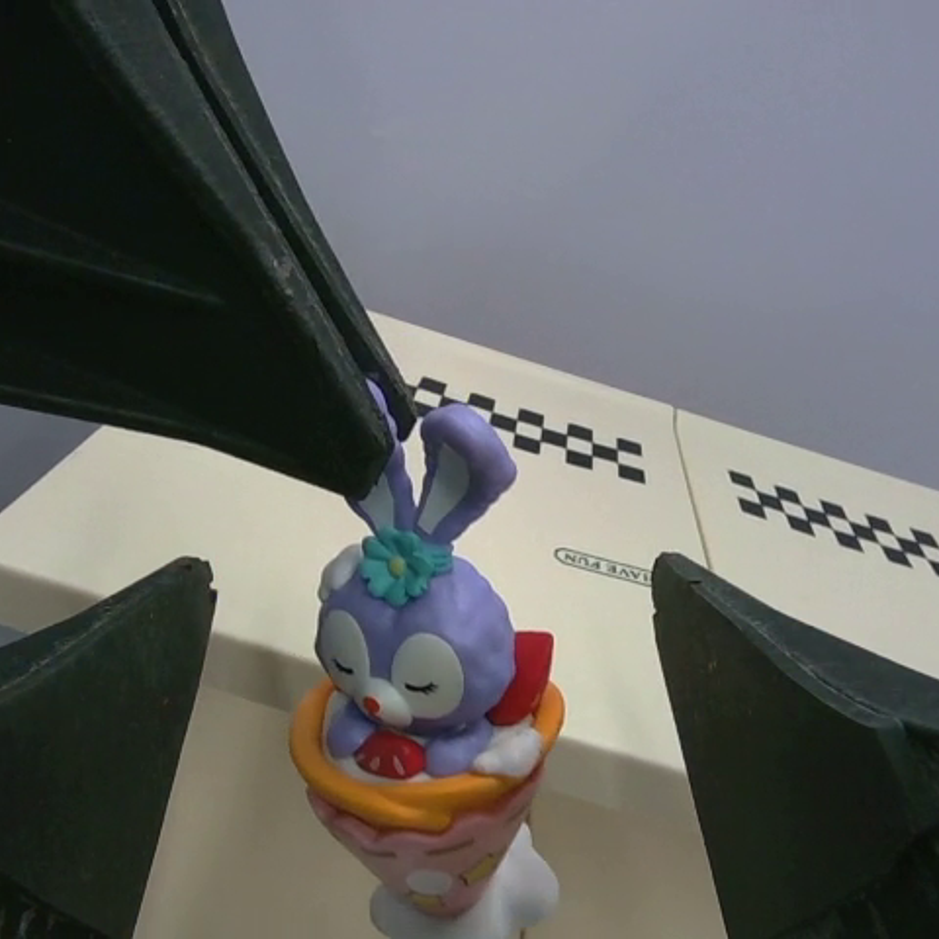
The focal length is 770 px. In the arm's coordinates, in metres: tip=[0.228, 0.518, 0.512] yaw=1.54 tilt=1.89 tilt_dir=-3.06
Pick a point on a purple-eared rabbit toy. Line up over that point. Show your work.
Purple-eared rabbit toy: pixel (417, 646)
Spot straight below the gripper: (347, 785)
Offset right in the picture ≈ -0.002 m
Offset up in the picture ≈ -0.024 m, after correcting for the viewing angle (in raw pixels, the point is above the landing spot)
Picture right, in the arm's axes = (cos(yaw), sin(yaw)) = (cos(1.54), sin(1.54)) = (0.031, 1.000)
Picture up, in the arm's axes = (-sin(yaw), cos(yaw)) = (-1.000, 0.031)
Move = offset right · picture right + offset up · picture up = -0.002 · (0.031, 1.000) + (-0.024) · (-1.000, 0.031) = (0.024, -0.003) m
Target = tip + move = (0.228, 0.518) + (0.024, -0.003) = (0.252, 0.515) m
Distance to move = √(0.024² + (-0.003)²) = 0.024 m
Already lined up (within 0.02 m)? 0.024 ≥ 0.02, so no
